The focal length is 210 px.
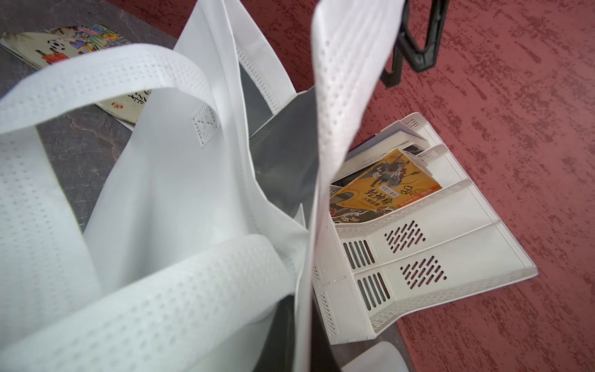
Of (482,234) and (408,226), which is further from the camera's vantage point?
(408,226)

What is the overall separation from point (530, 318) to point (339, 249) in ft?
1.14

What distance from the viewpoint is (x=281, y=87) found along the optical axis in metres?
0.15

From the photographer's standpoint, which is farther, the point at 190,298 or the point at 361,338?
the point at 361,338

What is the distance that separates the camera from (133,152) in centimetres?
18.7

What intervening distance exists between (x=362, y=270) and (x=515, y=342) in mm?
269

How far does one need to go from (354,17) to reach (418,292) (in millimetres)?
572

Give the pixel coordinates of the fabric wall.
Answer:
[302,257]

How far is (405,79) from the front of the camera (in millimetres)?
570

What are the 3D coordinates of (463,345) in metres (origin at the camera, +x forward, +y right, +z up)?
(0.417, 0.339, -0.306)

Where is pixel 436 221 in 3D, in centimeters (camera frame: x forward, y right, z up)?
(46.7, 31.9, -8.3)

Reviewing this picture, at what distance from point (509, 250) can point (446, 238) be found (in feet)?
0.32

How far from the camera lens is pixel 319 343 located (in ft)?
0.21

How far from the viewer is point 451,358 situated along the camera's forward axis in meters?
0.43

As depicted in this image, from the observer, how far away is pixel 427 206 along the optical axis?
18.70 inches

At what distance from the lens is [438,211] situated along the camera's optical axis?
0.47 meters

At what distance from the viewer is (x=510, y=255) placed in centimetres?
37.7

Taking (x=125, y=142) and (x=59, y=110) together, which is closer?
(x=59, y=110)
